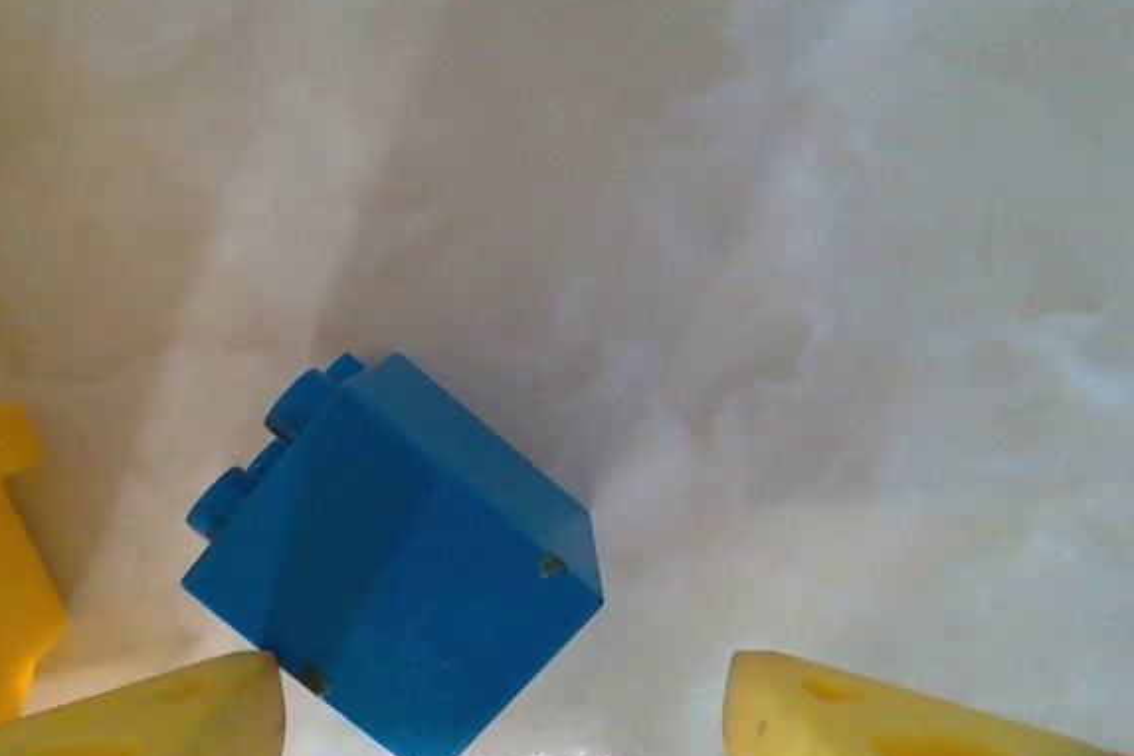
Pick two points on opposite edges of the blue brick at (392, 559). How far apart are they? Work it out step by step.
Actual span ~ 4.2 cm
Endpoints: (293, 678), (496, 435)
Span in pixels = sqrt((496 - 293)**2 + (678 - 435)**2) = 317 px
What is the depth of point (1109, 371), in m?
0.111
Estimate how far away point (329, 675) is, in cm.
9.2
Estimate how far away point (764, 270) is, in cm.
11.1
